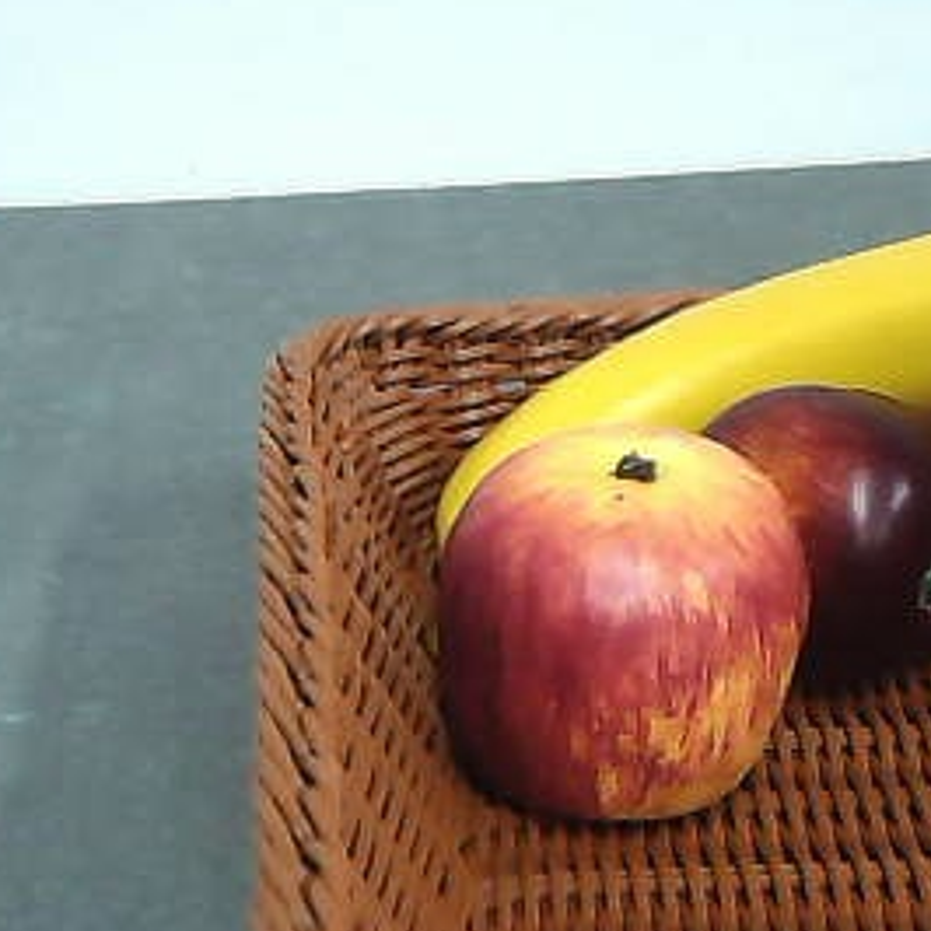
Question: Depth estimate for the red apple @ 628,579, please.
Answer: about 27.8 centimetres

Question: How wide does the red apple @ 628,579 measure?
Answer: about 6.7 centimetres

